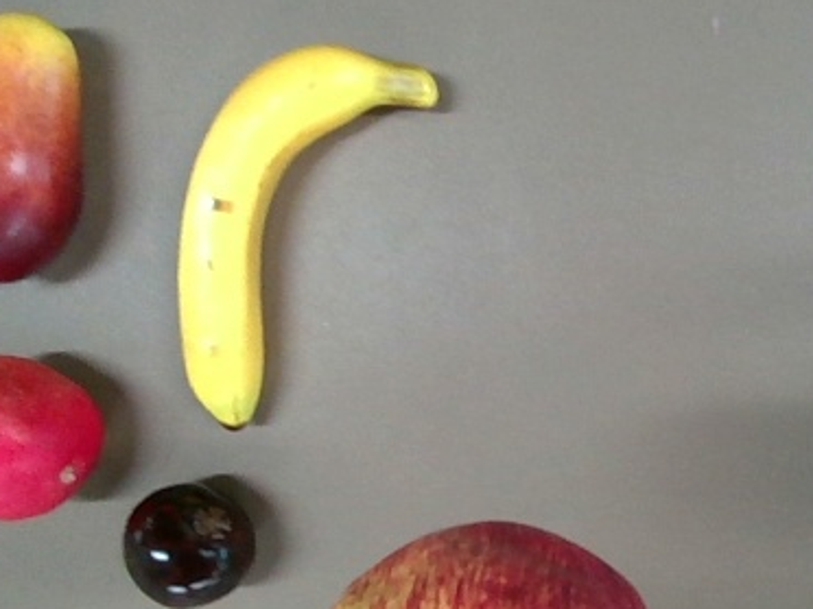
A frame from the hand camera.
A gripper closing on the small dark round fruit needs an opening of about 5.9 centimetres.
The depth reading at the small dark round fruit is 39.6 centimetres.
